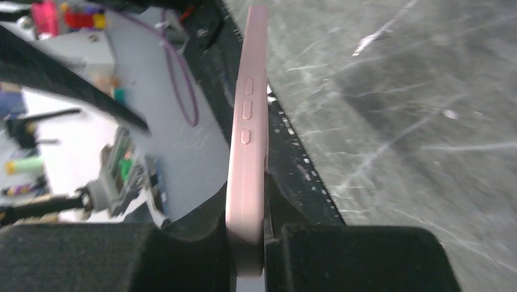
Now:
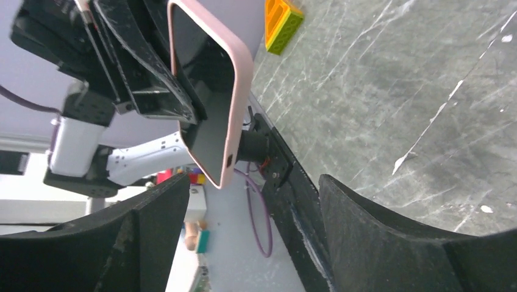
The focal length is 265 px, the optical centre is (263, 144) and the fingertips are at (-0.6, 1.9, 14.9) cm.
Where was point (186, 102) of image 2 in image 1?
out of view
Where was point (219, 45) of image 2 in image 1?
out of view
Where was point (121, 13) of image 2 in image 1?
out of view
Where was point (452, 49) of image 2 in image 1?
out of view
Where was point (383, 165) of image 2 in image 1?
[345, 40]
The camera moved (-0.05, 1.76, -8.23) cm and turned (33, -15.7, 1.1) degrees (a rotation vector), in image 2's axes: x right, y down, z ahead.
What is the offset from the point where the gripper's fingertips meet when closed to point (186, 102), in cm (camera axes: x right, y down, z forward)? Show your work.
Match in image 1: out of view, so can't triangulate
Estimated depth ≈ 19.9 cm
Right of the camera = (x - centre x) × depth / focal length = (186 - 263) × 19.9 / 265 = -5.8 cm
Down from the camera = (y - centre y) × depth / focal length = (102 - 144) × 19.9 / 265 = -3.2 cm
From the fingertips = (right, down, depth) - fingertips = (-5.8, -3.2, 19.9) - (-0.6, 1.9, 14.9) = (-5.2, -5.1, 5.0) cm
Would closing now pinch that exact spot? no
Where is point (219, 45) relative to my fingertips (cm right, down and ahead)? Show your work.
Match in image 1: out of view, so can't triangulate
Estimated depth ≈ 13.8 cm
Right of the camera = (x - centre x) × depth / focal length = (219 - 263) × 13.8 / 265 = -2.3 cm
Down from the camera = (y - centre y) × depth / focal length = (45 - 144) × 13.8 / 265 = -5.2 cm
From the fingertips = (right, down, depth) - fingertips = (-2.3, -5.2, 13.8) - (-0.6, 1.9, 14.9) = (-1.7, -7.1, -1.1) cm
Would closing now pinch that exact spot? no
